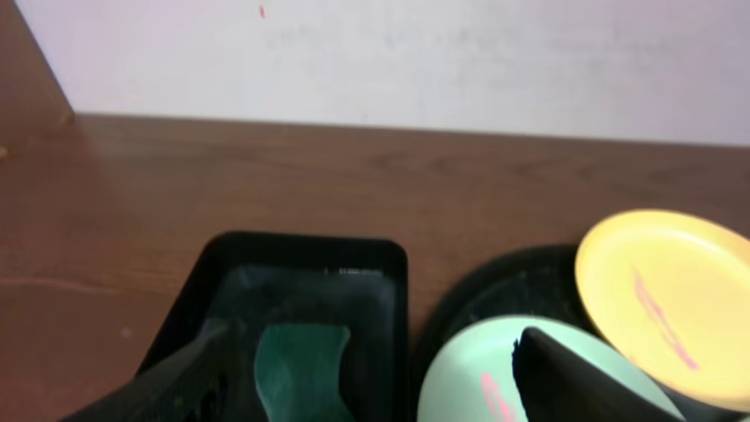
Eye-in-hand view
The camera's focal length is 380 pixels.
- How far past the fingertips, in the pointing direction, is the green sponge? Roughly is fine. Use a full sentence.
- The fingertips would come level with the green sponge after a forward move of 139 millimetres.
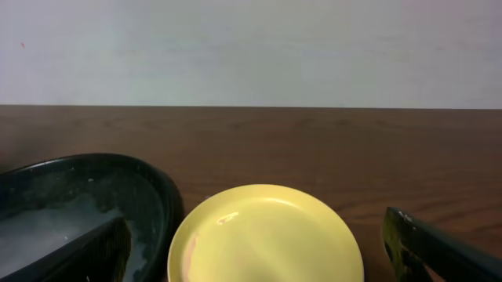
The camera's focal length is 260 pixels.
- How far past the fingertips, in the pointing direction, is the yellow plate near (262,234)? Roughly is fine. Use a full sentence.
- The fingertips would come level with the yellow plate after a forward move of 148 millimetres.
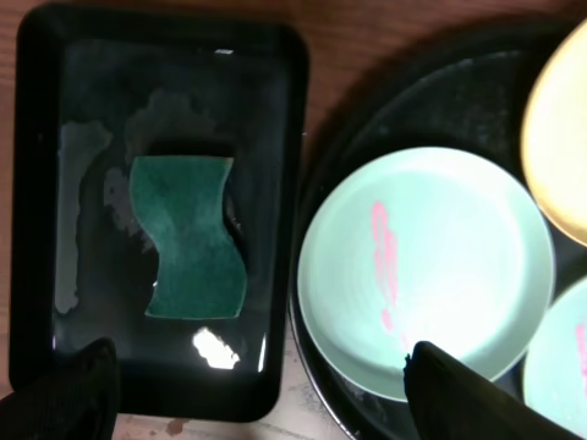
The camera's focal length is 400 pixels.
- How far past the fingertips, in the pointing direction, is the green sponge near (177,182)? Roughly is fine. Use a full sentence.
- The fingertips would come level with the green sponge after a forward move of 180 millimetres.
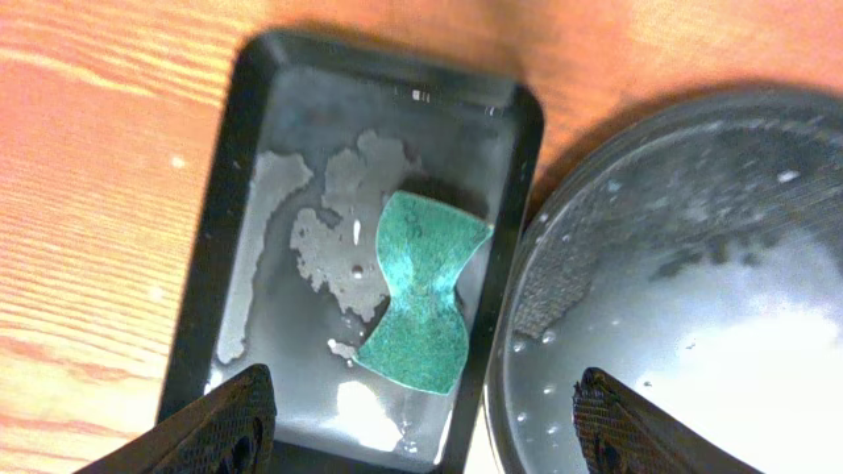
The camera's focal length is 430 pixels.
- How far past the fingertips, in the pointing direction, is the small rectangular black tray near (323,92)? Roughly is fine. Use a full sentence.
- The fingertips would come level with the small rectangular black tray after a forward move of 232 millimetres.
